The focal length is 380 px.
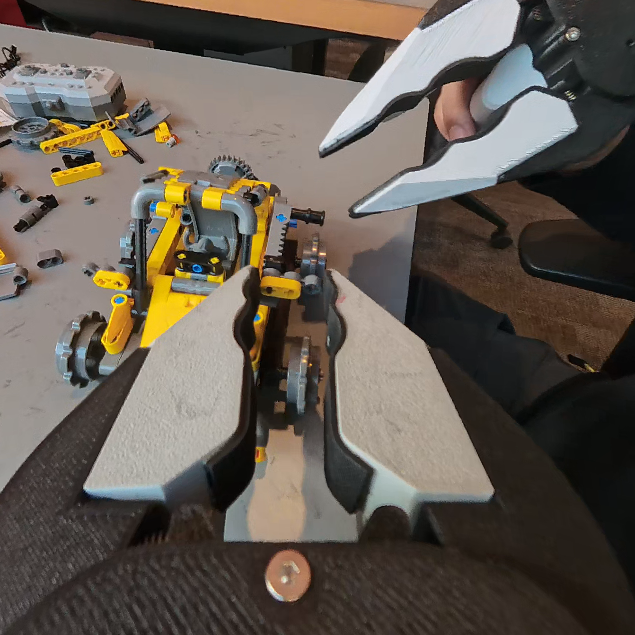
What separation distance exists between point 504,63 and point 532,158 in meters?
0.056

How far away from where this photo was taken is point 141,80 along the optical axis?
424mm

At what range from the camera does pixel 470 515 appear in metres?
0.063

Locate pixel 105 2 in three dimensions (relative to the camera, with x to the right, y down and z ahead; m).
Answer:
(-0.278, -0.410, 0.465)

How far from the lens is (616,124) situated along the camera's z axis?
0.173m

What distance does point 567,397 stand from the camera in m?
0.284

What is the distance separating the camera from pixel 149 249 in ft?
0.621

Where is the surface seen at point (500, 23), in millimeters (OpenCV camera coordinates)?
(76, -126, 165)

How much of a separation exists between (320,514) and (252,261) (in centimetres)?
12.1

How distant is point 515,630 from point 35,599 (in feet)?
0.199

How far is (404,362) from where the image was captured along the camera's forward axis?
0.092 m

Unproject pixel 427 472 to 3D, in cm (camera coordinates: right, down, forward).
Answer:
(1.9, 2.7, 6.9)

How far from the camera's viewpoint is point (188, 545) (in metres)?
0.052

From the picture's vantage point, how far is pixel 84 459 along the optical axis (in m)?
0.066

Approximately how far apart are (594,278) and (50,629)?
0.412 m

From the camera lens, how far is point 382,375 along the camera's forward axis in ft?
0.288
